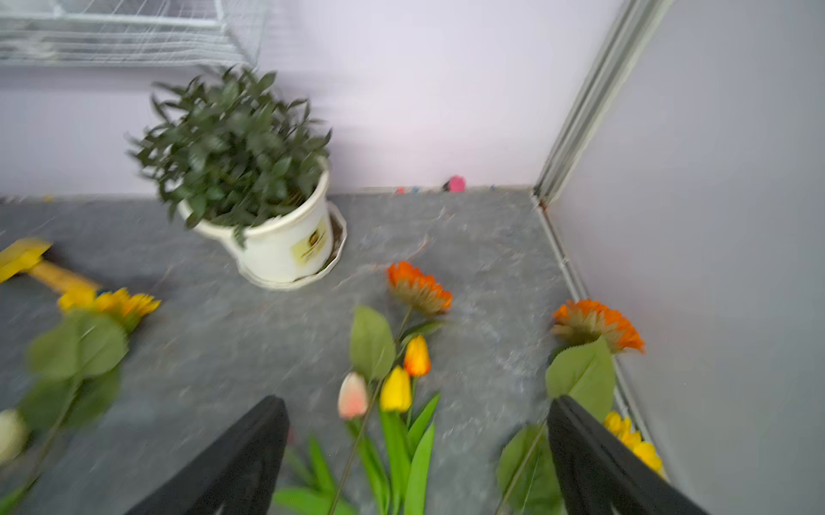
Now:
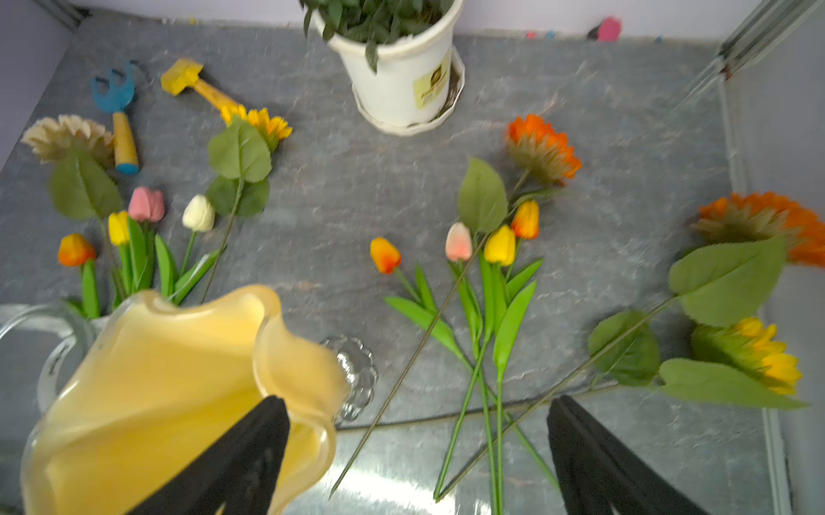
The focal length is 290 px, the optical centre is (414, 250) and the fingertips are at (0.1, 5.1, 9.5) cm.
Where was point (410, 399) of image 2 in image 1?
out of view
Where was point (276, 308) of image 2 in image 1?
out of view
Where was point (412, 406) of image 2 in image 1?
out of view
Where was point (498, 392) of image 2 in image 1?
out of view
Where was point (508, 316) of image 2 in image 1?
[413, 474]
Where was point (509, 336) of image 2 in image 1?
[418, 498]
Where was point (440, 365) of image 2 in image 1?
out of view
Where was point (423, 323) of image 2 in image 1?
[319, 513]
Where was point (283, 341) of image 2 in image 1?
out of view
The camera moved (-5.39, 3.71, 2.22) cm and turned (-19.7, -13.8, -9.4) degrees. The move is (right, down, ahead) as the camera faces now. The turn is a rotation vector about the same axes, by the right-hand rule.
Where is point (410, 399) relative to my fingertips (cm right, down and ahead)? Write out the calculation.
In image 1: out of view, so can't triangulate
Depth by eye ≈ 33.6 cm
Right of the camera ≈ -0.5 cm
Down from the camera ≈ 16.2 cm
Offset = (right, down, depth) - fingertips = (-0.5, 16.2, 33.6) - (0.1, 5.1, 9.5) = (-0.6, 11.1, 24.1) cm
Between the fingers? no
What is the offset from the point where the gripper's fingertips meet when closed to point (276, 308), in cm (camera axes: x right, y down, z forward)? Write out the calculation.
In image 1: out of view, so can't triangulate
Depth by eye ≈ 15.1 cm
Right of the camera ≈ -7.2 cm
Down from the camera ≈ 2.8 cm
Offset = (right, down, depth) - fingertips = (-7.2, 2.8, 15.1) - (0.1, 5.1, 9.5) = (-7.3, -2.3, 5.6) cm
Between the fingers? no
